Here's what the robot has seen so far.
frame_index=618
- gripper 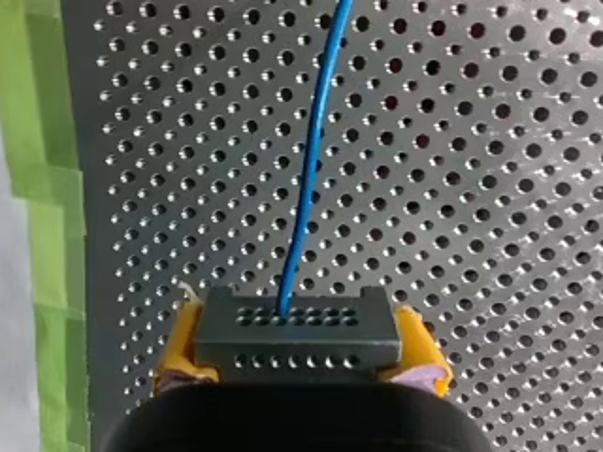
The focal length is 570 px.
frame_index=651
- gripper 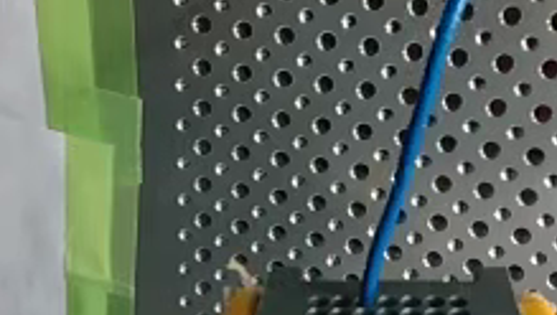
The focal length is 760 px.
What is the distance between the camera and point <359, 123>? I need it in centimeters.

35.8 cm.

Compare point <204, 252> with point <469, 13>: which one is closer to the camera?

Point <469, 13>.

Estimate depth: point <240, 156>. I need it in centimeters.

38.6 cm.

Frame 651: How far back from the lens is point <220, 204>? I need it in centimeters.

39.8 cm.

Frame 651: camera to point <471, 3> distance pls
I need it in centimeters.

32.6 cm.

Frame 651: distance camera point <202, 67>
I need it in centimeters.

37.8 cm.

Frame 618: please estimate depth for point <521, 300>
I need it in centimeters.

35.5 cm.

